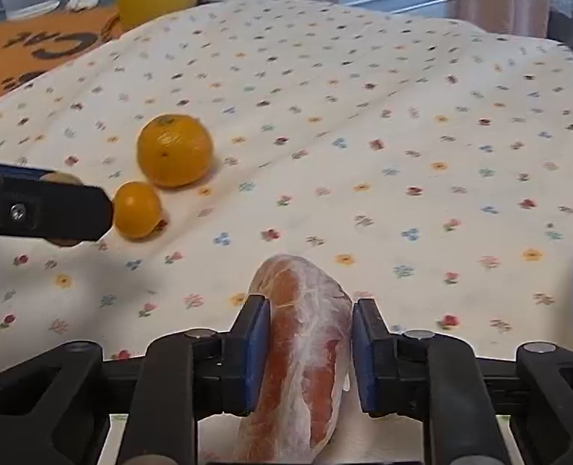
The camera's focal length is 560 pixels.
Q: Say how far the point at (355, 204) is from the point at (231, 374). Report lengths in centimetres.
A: Roughly 18cm in a straight line.
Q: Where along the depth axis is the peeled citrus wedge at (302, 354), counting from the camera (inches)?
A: Its depth is about 5in.
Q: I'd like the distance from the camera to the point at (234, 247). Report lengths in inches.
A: 10in.
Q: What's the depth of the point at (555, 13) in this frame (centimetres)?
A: Roughly 127cm from the viewpoint.
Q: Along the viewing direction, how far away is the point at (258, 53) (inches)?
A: Its depth is about 16in.
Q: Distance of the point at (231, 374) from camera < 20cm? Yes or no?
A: yes
